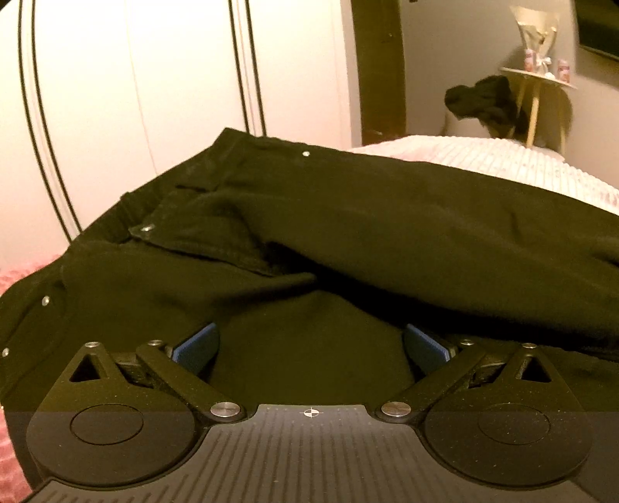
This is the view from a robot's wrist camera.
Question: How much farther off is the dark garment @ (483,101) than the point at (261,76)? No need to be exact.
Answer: approximately 0.29 m

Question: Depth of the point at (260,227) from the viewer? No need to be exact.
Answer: approximately 0.19 m

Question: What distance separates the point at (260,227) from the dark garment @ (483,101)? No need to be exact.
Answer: approximately 1.69 m

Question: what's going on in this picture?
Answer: a gripper is in front of a dark garment with metal studs spread out on a bed, with white closet doors and a small side table in the background.

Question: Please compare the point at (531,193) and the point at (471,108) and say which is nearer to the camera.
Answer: the point at (531,193)

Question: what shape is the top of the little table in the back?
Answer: round

